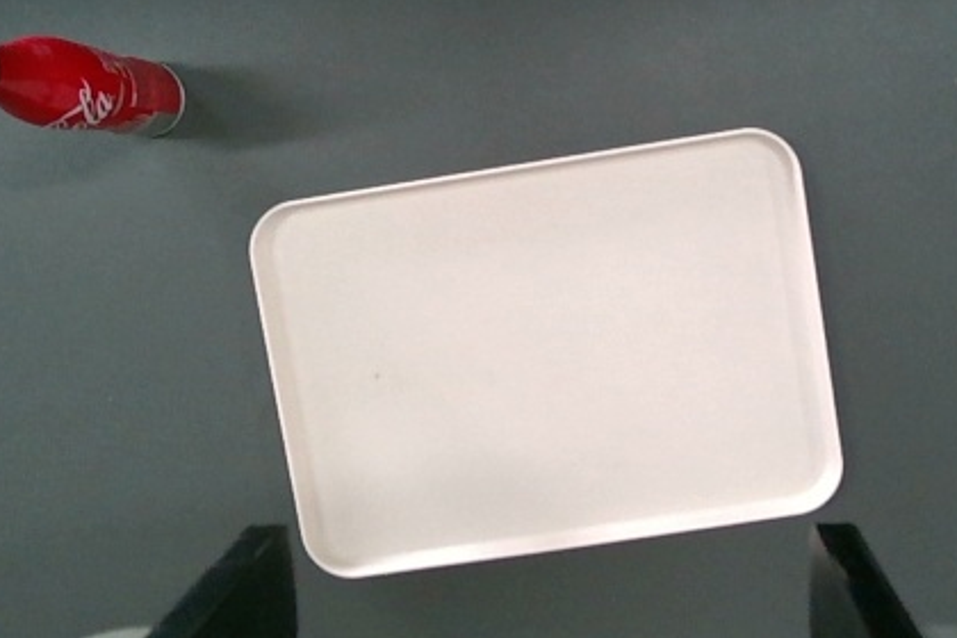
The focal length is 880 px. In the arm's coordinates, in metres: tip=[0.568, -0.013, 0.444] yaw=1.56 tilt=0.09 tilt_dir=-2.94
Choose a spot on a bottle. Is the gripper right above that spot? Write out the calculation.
Bottle: pixel (44, 78)
Spot straight below the gripper: (599, 288)
Error right in the picture ≈ -0.294 m
Error up in the picture ≈ 0.132 m
Picture right, in the arm's axes = (cos(yaw), sin(yaw)) = (cos(1.56), sin(1.56)) = (0.011, 1.000)
Picture up, in the arm's axes = (-sin(yaw), cos(yaw)) = (-1.000, 0.011)
Move = error right × picture right + error up × picture up = -0.294 × (0.011, 1.000) + 0.132 × (-1.000, 0.011) = (-0.135, -0.293) m
Target = tip + move = (0.568, -0.013) + (-0.135, -0.293) = (0.433, -0.306) m
Length of the move = √((-0.135)² + (-0.293)²) = 0.323 m
Lined up (within 0.02 m)? 0.323 ≥ 0.02, so no
